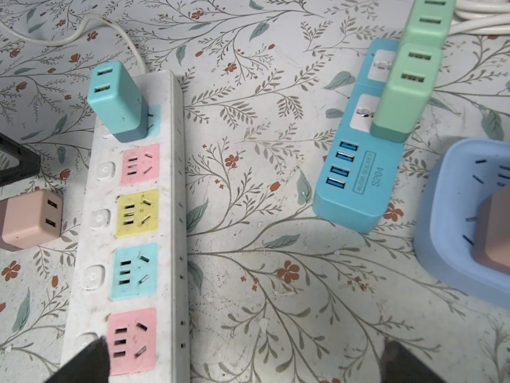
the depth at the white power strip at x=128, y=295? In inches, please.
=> about 7.3 in
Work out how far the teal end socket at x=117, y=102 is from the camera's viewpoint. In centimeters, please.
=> about 20.3 cm
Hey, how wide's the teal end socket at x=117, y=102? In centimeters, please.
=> about 4.1 cm
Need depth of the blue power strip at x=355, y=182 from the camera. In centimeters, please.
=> about 19.3 cm
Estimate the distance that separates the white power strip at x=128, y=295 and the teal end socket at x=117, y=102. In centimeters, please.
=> about 13.1 cm
